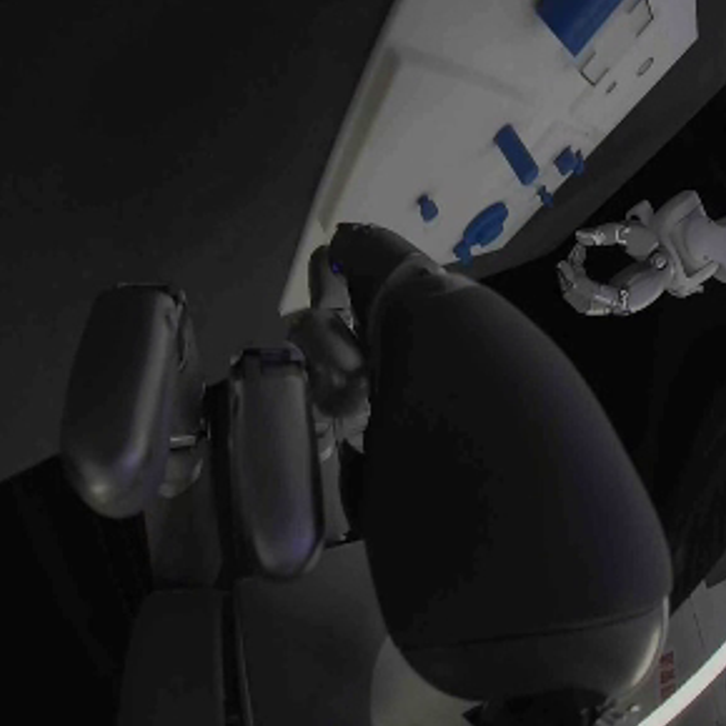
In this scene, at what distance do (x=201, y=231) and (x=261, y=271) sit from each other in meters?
0.06

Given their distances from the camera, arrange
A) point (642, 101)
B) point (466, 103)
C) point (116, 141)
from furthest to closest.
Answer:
point (642, 101), point (466, 103), point (116, 141)

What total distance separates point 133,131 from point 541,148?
0.32 m

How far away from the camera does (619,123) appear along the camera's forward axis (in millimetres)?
302

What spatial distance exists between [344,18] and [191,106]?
0.06 m

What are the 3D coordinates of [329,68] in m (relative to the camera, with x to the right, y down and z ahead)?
(-0.017, -0.098, 0.121)

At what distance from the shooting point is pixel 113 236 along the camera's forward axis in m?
0.13

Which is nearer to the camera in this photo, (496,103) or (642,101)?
(496,103)

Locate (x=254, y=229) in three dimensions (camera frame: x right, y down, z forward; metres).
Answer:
(-0.062, -0.059, 0.181)

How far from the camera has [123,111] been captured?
0.09 meters

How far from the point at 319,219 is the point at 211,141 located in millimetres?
83

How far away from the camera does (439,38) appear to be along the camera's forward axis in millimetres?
124

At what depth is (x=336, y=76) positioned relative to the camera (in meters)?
0.13

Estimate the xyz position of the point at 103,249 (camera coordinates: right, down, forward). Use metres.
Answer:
(-0.120, -0.039, 0.128)

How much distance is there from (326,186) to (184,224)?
7.8cm

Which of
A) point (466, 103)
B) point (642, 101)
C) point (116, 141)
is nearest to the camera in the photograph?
point (116, 141)

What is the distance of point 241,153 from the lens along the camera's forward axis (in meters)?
0.14

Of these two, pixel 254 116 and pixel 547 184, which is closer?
pixel 254 116

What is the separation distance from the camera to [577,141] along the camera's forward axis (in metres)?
0.28

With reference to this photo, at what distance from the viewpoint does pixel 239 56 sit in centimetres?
9.8

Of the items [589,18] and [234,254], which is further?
[234,254]

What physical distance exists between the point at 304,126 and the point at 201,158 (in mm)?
48

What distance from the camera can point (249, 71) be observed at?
0.10 metres
